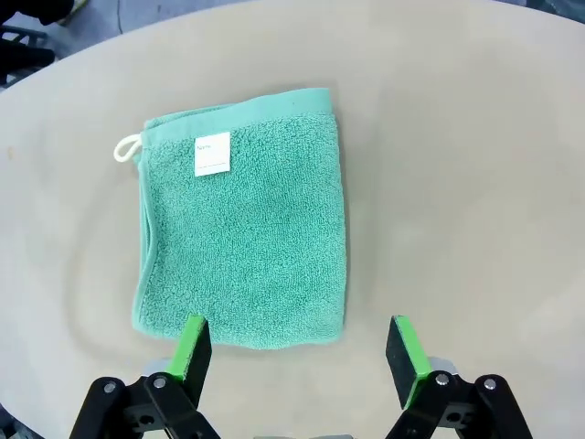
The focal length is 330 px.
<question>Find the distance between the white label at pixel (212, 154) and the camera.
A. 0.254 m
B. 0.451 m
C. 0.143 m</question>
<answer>A</answer>
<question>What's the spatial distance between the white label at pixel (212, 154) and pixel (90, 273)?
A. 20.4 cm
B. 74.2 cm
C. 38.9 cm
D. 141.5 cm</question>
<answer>A</answer>
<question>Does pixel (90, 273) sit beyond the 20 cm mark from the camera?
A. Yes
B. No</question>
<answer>A</answer>
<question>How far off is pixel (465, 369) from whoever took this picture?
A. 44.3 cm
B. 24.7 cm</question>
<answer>B</answer>
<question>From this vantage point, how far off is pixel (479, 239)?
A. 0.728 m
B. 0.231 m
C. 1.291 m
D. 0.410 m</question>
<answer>B</answer>
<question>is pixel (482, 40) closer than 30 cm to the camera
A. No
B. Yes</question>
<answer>B</answer>
